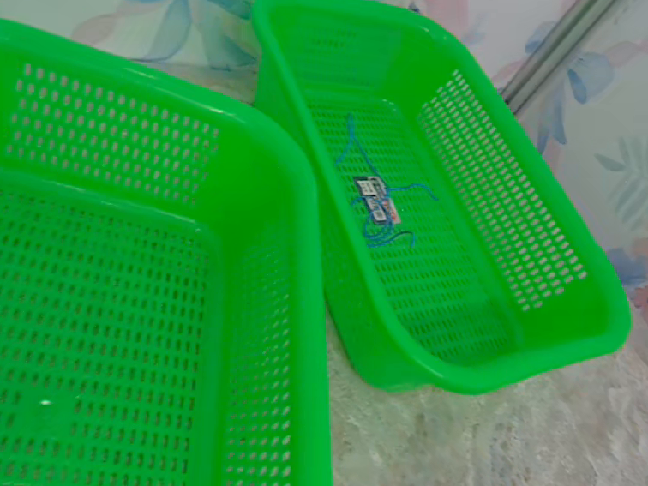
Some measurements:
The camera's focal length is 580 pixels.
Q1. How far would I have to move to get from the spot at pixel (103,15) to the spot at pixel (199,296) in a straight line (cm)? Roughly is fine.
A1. My estimate is 26 centimetres.

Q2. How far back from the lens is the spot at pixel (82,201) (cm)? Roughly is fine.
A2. Depth: 41 centimetres.

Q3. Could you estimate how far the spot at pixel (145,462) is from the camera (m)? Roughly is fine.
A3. Maybe 0.34 metres.

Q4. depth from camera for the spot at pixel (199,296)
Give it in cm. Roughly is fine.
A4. 41 centimetres.

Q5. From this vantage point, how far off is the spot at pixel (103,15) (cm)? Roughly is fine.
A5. It's roughly 50 centimetres from the lens.

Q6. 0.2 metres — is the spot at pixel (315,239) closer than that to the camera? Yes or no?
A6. No

